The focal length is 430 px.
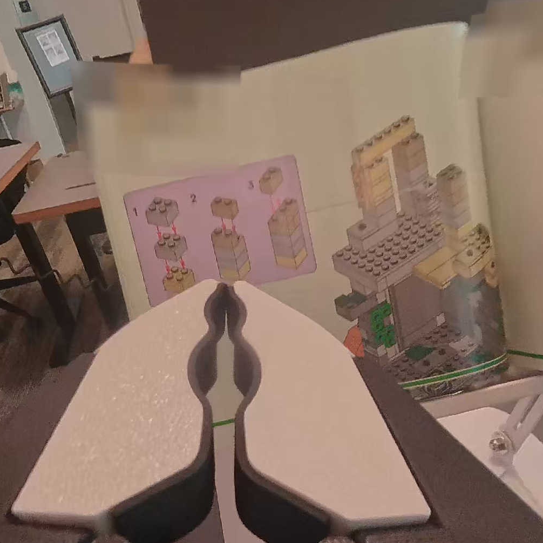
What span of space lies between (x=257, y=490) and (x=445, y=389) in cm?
19.5

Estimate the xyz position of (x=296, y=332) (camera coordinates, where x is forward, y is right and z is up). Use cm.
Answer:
(10.2, 0.5, -1.5)

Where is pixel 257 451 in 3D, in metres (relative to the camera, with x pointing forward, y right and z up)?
(0.071, -0.003, -0.031)

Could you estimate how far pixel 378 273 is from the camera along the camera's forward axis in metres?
0.23

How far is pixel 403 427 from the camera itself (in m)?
0.08

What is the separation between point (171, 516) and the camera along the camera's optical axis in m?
0.06

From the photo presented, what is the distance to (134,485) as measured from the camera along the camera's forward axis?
0.204 feet

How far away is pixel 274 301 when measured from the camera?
11.5 cm

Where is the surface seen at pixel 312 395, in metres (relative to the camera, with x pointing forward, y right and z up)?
(0.084, 0.008, -0.025)

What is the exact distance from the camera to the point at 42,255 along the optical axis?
1.74m

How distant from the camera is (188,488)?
65 mm

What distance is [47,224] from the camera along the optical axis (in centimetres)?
324.6

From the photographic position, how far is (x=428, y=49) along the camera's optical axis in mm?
226
